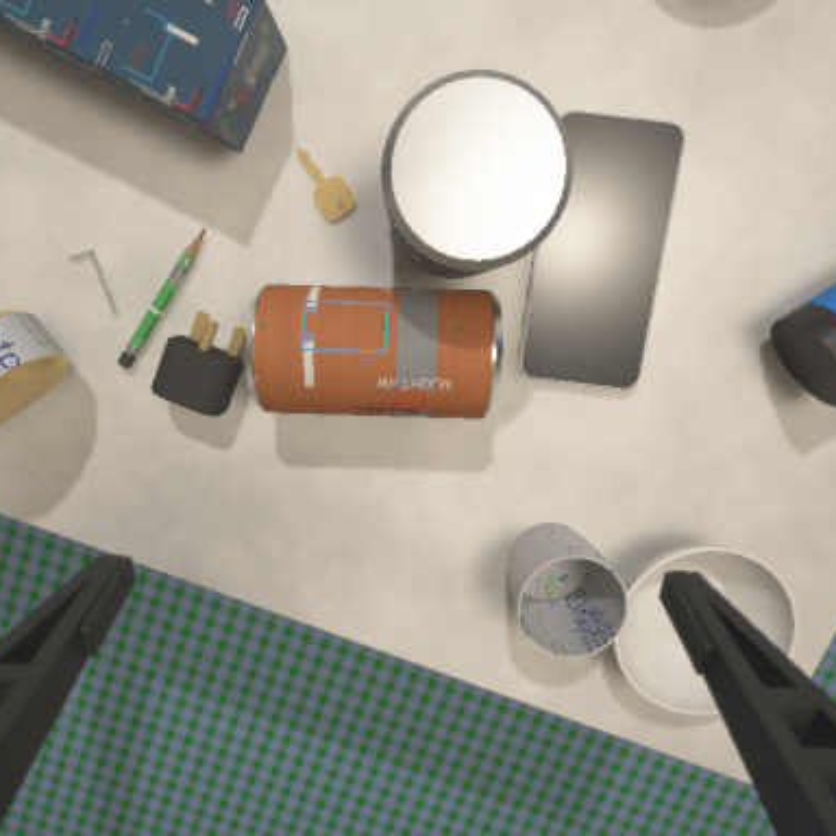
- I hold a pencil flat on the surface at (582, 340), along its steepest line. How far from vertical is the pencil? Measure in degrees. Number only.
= 90
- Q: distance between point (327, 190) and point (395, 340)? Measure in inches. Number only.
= 4
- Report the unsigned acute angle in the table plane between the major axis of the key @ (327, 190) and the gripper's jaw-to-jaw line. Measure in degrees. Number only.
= 53
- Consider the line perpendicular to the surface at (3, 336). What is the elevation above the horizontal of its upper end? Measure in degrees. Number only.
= 27
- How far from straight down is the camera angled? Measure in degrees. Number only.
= 10
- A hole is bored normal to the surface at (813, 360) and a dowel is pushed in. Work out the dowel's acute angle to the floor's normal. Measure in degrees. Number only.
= 90
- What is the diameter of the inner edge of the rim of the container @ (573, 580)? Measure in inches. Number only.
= 2
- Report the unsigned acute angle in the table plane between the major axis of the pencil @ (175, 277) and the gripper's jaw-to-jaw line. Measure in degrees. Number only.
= 57
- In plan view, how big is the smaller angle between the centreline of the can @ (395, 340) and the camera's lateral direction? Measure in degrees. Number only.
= 2
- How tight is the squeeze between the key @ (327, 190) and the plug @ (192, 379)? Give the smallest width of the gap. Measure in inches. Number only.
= 3
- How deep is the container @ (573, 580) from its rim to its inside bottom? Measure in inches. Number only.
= 2
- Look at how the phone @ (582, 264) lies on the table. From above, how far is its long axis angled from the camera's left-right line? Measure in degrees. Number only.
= 83
